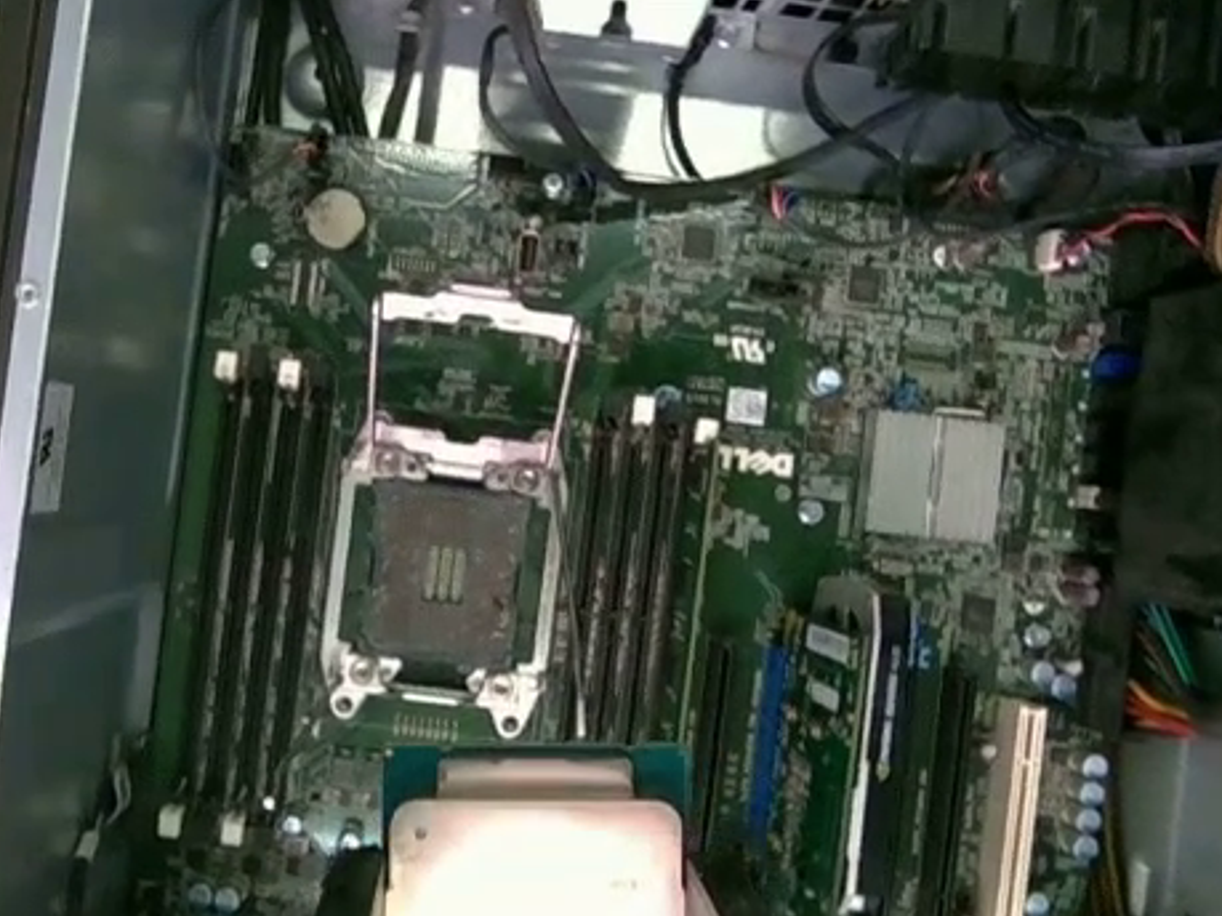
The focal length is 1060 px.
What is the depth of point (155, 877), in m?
0.35
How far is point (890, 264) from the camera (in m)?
0.36
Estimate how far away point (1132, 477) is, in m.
0.33
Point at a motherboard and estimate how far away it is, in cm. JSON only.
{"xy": [560, 461], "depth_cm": 35.6}
